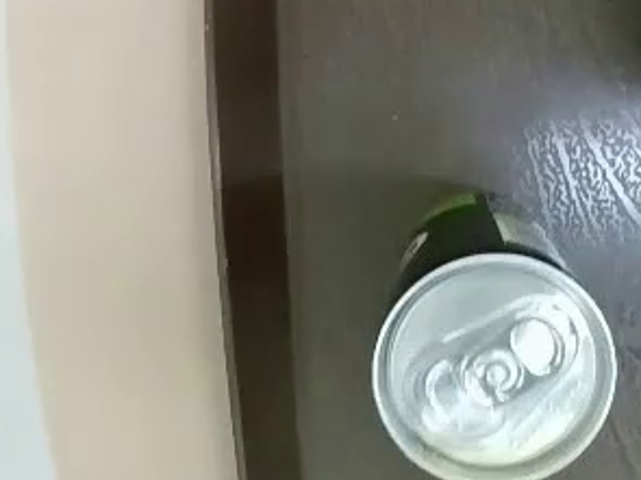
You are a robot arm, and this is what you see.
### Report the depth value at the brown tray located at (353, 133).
About 276 mm.

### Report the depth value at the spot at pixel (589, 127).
About 262 mm.

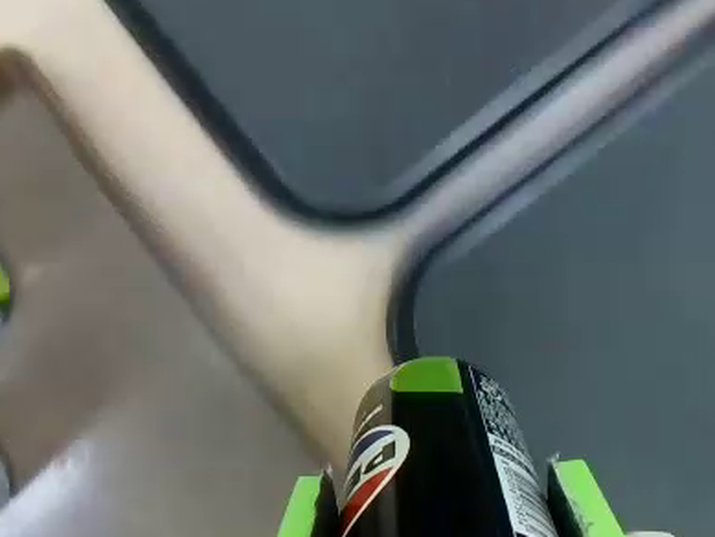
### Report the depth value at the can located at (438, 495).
About 132 mm.

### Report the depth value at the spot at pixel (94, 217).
About 337 mm.

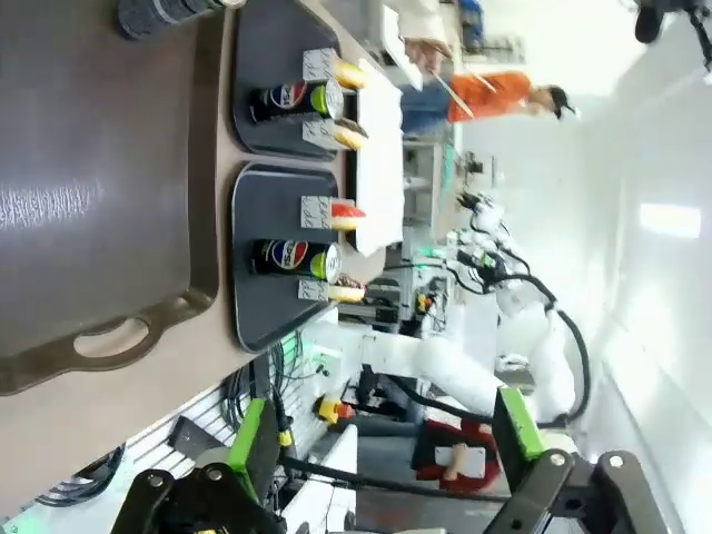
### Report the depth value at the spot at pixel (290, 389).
About 1002 mm.

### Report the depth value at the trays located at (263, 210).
About 548 mm.

